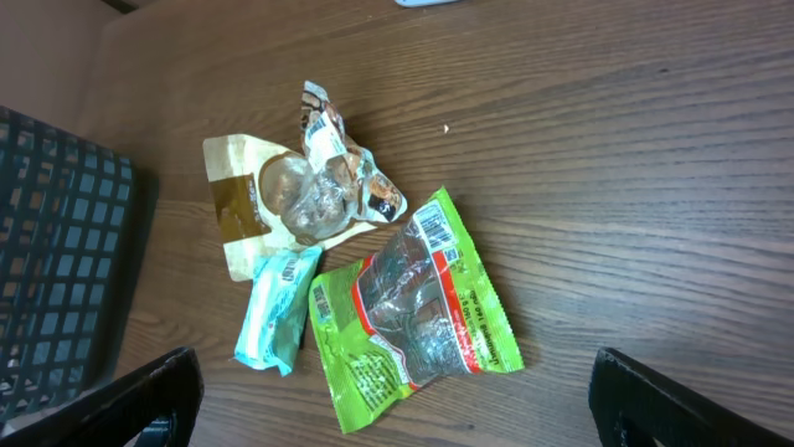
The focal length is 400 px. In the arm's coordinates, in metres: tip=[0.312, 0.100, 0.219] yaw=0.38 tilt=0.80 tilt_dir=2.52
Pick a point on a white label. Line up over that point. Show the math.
White label: pixel (324, 142)
Spot straight below the gripper: (551, 331)
Offset right in the picture ≈ -0.181 m
Offset up in the picture ≈ 0.169 m
Picture right, in the arm's axes = (cos(yaw), sin(yaw)) = (cos(0.38), sin(0.38)) = (0.929, 0.371)
Picture up, in the arm's axes = (-sin(yaw), cos(yaw)) = (-0.371, 0.929)
Move = offset right × picture right + offset up × picture up = -0.181 × (0.929, 0.371) + 0.169 × (-0.371, 0.929) = (-0.231, 0.090) m
Goal = tip + move = (0.312, 0.100) + (-0.231, 0.090) = (0.081, 0.190) m
Distance to move = √((-0.231)² + 0.090²) = 0.248 m
Lined up already (within 0.02 m)? 0.248 ≥ 0.02, so no
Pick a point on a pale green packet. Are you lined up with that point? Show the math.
Pale green packet: pixel (412, 327)
Spot straight below the gripper: (551, 331)
Offset right in the picture ≈ -0.094 m
Offset up in the picture ≈ 0.003 m
Picture right, in the arm's axes = (cos(yaw), sin(yaw)) = (cos(0.38), sin(0.38)) = (0.929, 0.371)
Picture up, in the arm's axes = (-sin(yaw), cos(yaw)) = (-0.371, 0.929)
Move = offset right × picture right + offset up × picture up = -0.094 × (0.929, 0.371) + 0.003 × (-0.371, 0.929) = (-0.088, -0.032) m
Goal = tip + move = (0.312, 0.100) + (-0.088, -0.032) = (0.224, 0.068) m
Distance to move = √((-0.088)² + (-0.032)²) = 0.094 m
Lined up (within 0.02 m)? 0.094 ≥ 0.02, so no
